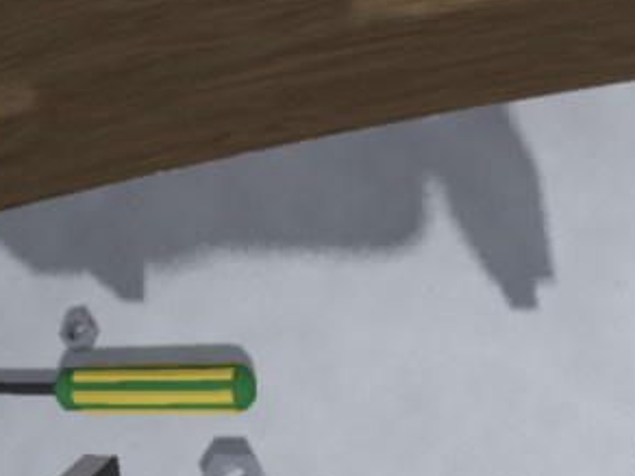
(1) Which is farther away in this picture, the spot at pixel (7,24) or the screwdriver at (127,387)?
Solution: The spot at pixel (7,24)
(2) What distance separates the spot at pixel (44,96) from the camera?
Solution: 29.0 in
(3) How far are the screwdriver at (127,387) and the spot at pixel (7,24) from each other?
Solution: 19.7 in
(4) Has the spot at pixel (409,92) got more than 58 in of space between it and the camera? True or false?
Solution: False
